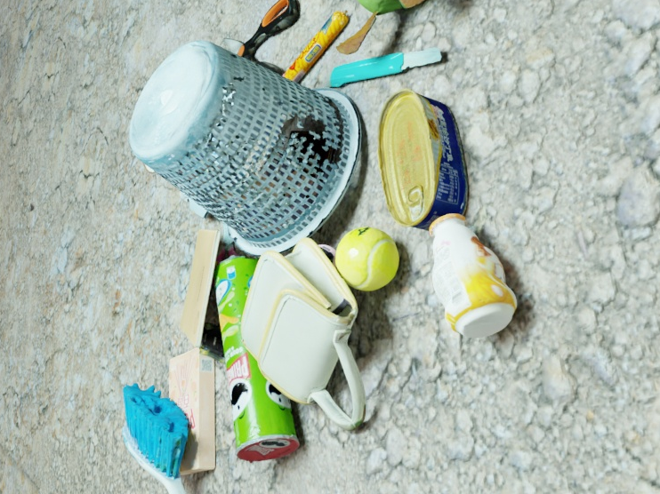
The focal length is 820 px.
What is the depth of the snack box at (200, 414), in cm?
109.3
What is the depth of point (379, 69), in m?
0.924
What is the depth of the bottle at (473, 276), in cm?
72.1
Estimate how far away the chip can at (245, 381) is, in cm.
96.3
